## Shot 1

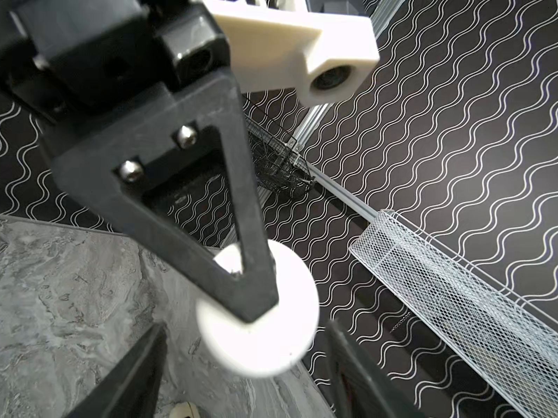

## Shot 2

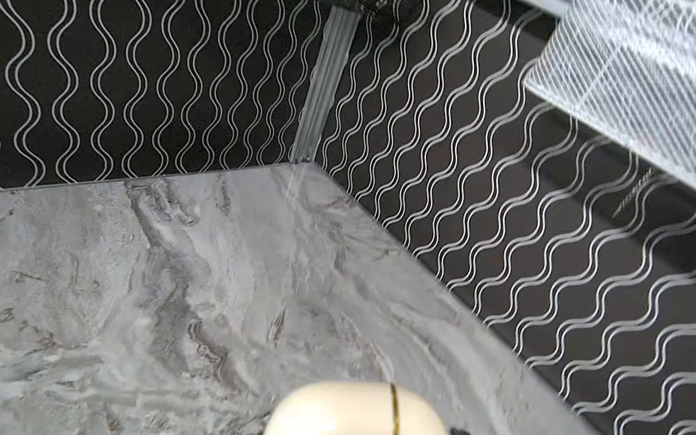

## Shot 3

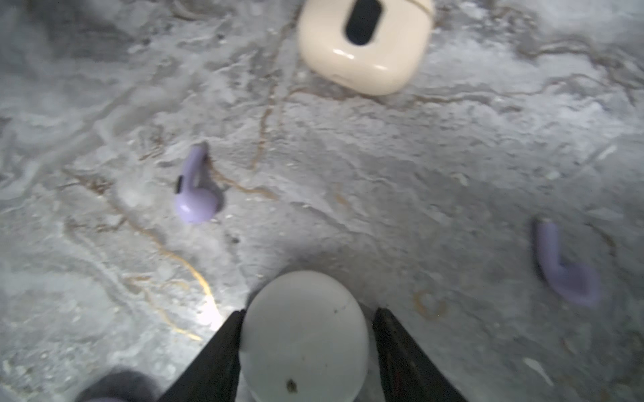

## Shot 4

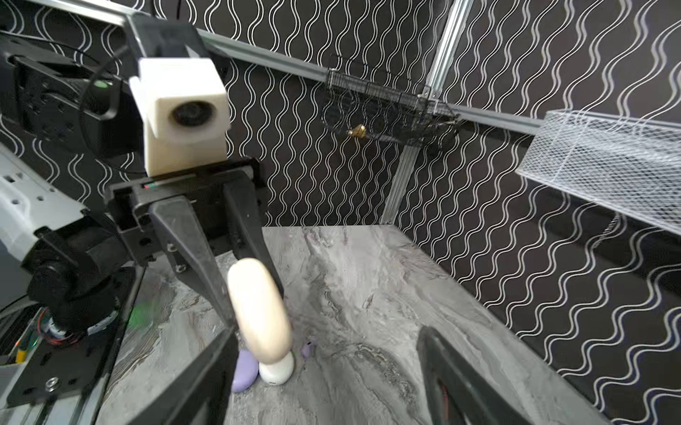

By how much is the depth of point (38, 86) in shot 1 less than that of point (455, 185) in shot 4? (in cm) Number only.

64.2

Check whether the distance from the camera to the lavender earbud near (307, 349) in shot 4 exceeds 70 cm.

No

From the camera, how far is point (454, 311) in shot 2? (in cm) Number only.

58.0

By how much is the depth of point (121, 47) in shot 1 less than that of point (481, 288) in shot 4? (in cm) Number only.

56.5

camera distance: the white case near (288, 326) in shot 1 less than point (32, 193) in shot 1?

Yes

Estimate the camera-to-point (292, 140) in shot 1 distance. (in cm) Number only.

79.8

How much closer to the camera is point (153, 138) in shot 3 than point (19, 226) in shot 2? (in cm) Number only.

30.2

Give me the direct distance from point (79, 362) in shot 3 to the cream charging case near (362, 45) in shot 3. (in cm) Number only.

17.6

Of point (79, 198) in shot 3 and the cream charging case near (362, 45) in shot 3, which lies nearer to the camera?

cream charging case near (362, 45) in shot 3

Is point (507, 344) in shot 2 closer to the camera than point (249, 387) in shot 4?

No

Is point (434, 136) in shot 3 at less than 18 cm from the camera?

Yes

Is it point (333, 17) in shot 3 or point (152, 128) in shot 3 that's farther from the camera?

point (152, 128) in shot 3

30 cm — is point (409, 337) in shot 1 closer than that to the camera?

No

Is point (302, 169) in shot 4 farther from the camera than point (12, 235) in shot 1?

Yes

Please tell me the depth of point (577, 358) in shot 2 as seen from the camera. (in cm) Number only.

53.1

